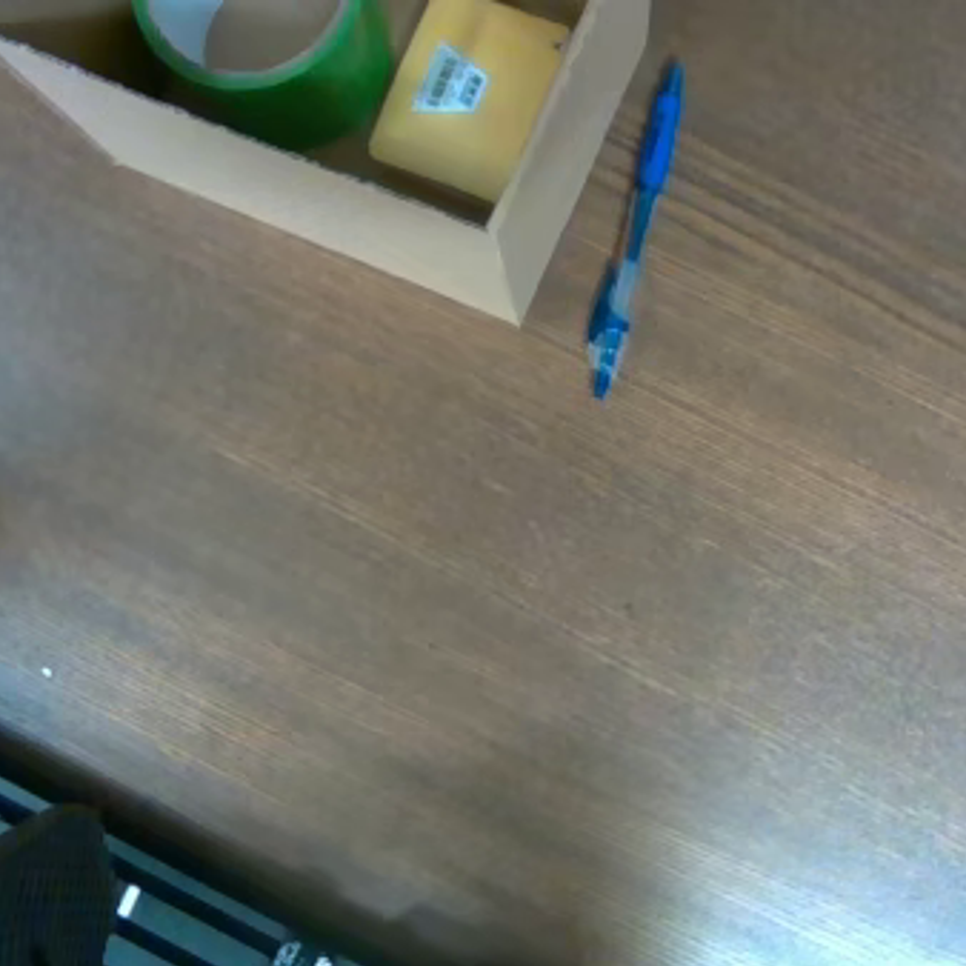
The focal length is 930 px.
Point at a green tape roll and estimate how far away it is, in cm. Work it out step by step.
Location: (301, 101)
Edges: (178, 75), (390, 75)
Apparent span = 390 − 178 = 212 px
Real span ≈ 8.4 cm
Depth = focal length × real span ÷ apparent span = 930 × 8.4 ÷ 212 = 36.8 cm
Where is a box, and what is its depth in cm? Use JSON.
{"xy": [467, 247], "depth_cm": 31.1}
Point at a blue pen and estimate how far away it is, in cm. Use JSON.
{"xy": [607, 338], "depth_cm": 38.0}
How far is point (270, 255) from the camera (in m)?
0.394
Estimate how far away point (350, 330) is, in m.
0.390
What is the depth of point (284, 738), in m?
0.379
